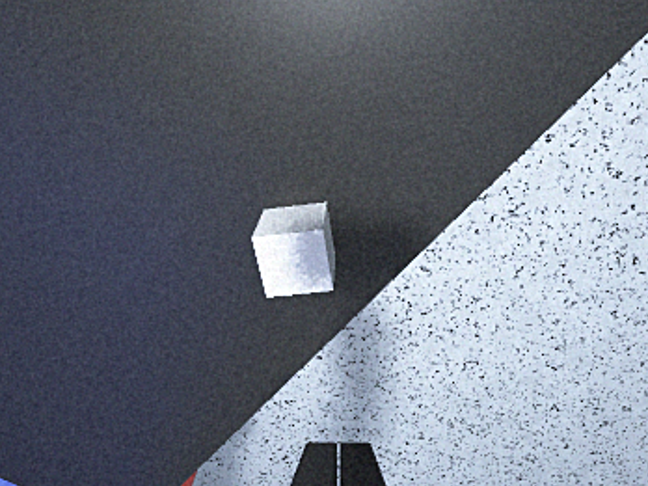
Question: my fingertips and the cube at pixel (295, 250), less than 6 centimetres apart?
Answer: no

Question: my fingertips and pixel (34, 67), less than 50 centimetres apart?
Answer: yes

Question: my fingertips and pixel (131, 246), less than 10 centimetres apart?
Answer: no

